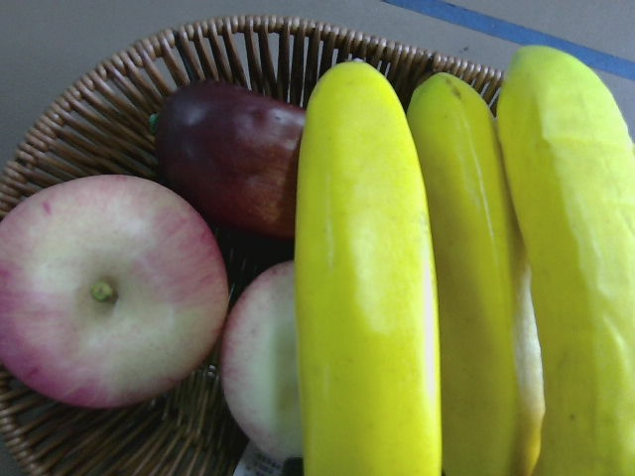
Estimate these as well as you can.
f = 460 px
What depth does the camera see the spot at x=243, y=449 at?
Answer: 205mm.
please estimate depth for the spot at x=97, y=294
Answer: 140mm.
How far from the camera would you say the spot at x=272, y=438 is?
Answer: 149mm.
